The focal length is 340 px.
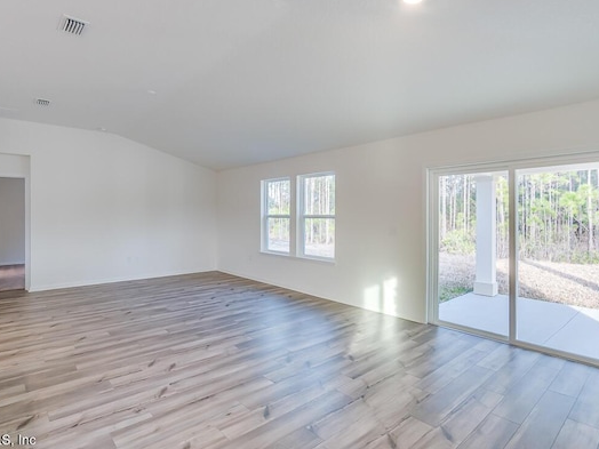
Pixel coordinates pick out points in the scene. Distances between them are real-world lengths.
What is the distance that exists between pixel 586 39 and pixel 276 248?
17.7ft

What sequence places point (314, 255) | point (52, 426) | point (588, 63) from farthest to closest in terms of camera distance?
point (314, 255) → point (588, 63) → point (52, 426)

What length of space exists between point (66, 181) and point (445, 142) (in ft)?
21.1

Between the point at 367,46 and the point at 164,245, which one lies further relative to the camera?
the point at 164,245

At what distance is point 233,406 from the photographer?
2.49 meters

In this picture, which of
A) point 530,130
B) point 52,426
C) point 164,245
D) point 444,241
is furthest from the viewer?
point 164,245

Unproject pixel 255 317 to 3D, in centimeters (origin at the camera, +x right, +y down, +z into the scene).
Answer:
(-61, 125, 466)

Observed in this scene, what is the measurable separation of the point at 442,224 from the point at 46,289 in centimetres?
668

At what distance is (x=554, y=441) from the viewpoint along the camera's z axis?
2.27 meters

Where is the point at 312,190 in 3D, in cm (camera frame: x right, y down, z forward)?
(22, -62, 622)

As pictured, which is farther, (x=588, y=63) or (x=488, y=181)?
(x=488, y=181)

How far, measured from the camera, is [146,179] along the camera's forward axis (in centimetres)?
720

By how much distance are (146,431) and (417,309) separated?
350 centimetres

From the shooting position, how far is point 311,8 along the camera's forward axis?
98.0 inches

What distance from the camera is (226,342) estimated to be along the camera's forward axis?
12.2ft

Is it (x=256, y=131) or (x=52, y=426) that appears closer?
(x=52, y=426)

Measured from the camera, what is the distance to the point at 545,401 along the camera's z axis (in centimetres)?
274

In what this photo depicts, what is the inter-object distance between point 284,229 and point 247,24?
434 cm

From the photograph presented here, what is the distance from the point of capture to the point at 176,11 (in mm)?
2629

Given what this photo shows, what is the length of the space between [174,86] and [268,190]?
3.30 m

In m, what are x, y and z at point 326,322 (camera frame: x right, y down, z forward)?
(0.33, 1.26, 4.48)

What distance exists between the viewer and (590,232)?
3497mm

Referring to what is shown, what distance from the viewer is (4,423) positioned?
218 cm
